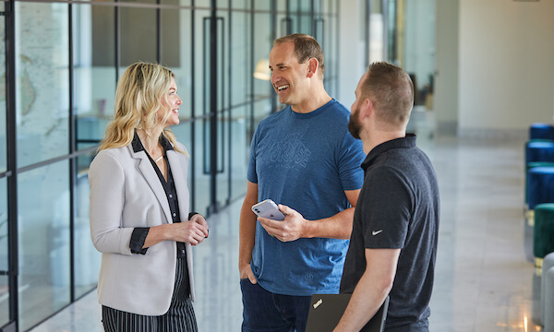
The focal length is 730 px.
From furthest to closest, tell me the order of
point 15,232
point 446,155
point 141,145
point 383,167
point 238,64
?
point 446,155 → point 238,64 → point 15,232 → point 141,145 → point 383,167

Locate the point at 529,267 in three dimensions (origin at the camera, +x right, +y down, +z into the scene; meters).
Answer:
(2.35, 0.95, 6.77)

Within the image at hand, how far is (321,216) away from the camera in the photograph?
9.11 ft

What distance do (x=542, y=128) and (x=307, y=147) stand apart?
1088 cm

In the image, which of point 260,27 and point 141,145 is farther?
point 260,27

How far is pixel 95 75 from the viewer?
233 inches

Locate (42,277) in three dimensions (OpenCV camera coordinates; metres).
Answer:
(-1.69, 0.80, 5.25)

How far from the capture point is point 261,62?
37.1 feet

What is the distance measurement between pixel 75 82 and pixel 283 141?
323cm

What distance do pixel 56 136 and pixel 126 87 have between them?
291 centimetres

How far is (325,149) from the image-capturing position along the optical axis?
273cm

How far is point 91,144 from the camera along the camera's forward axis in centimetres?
588

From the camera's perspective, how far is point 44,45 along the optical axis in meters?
5.11

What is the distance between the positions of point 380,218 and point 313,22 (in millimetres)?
14175

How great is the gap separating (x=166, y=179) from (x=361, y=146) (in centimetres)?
74

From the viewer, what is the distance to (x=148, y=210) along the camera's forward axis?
263cm

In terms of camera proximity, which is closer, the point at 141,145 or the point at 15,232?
the point at 141,145

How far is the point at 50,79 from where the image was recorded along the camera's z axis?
5.18 meters

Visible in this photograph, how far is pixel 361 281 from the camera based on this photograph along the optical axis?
2020 mm

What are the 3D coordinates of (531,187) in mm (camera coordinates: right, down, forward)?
(2989, 255, 8555)

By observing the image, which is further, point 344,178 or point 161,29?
point 161,29

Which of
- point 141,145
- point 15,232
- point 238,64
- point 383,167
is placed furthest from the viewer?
point 238,64

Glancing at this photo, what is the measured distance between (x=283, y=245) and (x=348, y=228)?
0.94 ft
